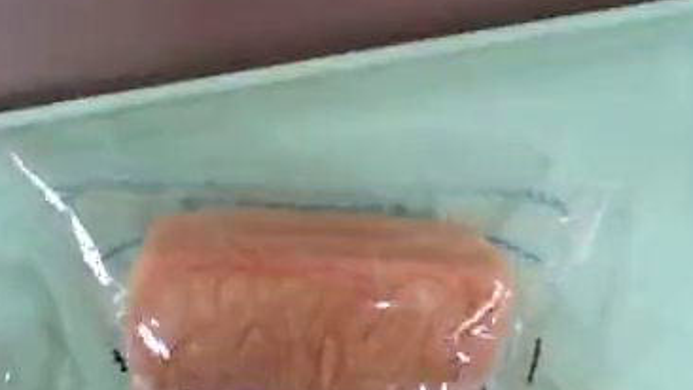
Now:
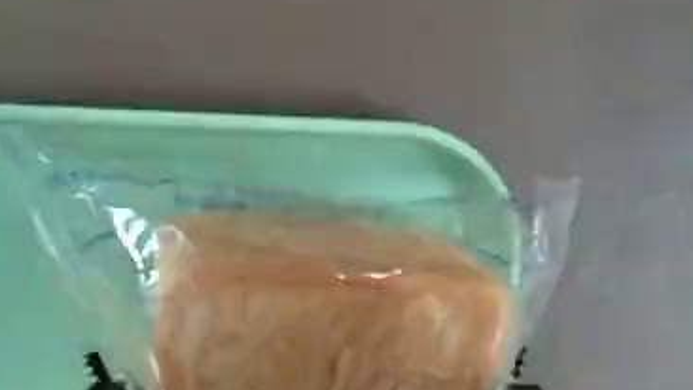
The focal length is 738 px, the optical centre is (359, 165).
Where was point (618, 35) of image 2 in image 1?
out of view
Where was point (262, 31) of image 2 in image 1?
out of view
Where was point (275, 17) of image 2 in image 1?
out of view
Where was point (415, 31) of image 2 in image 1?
out of view
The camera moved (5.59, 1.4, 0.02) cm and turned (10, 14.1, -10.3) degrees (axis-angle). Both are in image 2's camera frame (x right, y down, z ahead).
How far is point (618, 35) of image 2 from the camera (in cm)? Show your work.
Same point in image 1: out of view, so can't triangulate
Depth ≈ 19.9 cm
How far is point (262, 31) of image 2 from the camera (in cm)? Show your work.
Same point in image 1: out of view, so can't triangulate
Depth ≈ 17.9 cm
